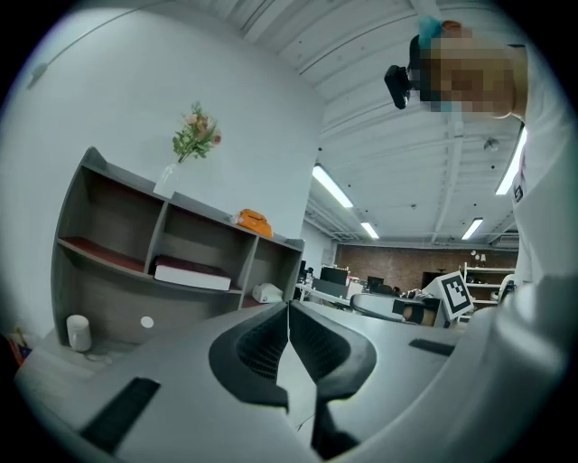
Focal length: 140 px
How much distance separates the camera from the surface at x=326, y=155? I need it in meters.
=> 1.970m or so.
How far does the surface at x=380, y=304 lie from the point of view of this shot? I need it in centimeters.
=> Approximately 15.7cm.
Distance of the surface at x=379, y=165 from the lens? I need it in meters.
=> The surface at x=379, y=165 sits about 1.798m away.
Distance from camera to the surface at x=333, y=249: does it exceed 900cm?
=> No
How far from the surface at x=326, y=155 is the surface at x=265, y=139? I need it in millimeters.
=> Close to 1632mm.
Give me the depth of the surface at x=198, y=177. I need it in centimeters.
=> I'd say 46.2cm.
